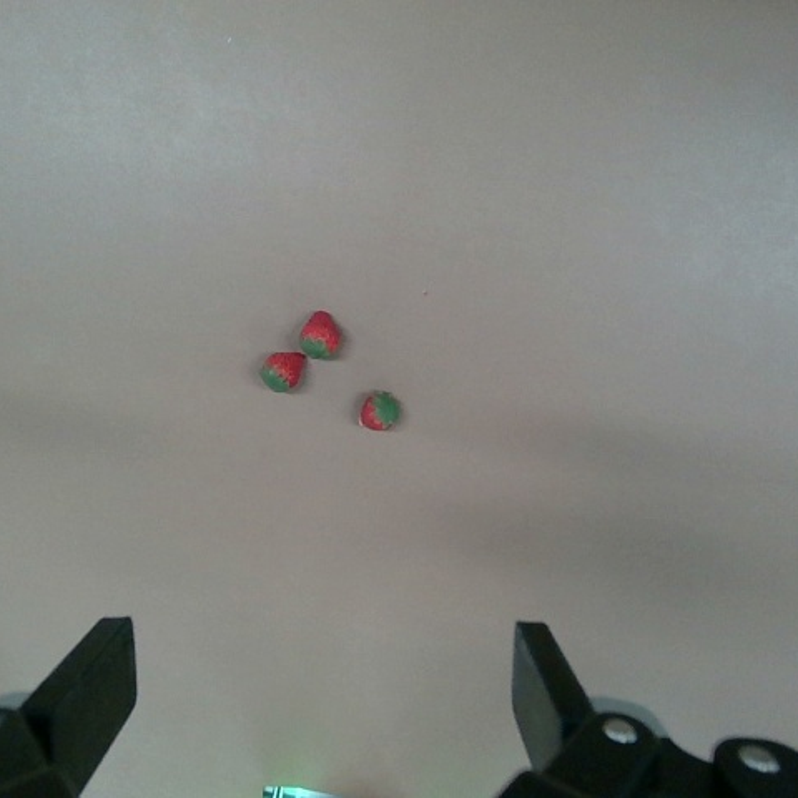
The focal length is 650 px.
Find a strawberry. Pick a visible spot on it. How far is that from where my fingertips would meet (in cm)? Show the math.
Where the fingertips would meet: pixel (330, 635), depth ≈ 16.4 cm
Strawberry: pixel (281, 369), depth ≈ 52.1 cm
Ahead = object depth − fingertip depth = 52.1 − 16.4 = 35.7 cm
Right of the fingertips ≈ -6.3 cm
Down from the fingertips ≈ -8.5 cm
Straight-line distance = √(ahead² + right² + down²) = √(35.7² + (-6.3)² + (-8.5)²) = 37.2 cm
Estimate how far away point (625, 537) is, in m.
0.571
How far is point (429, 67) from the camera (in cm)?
48.3
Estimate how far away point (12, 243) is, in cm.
52.6
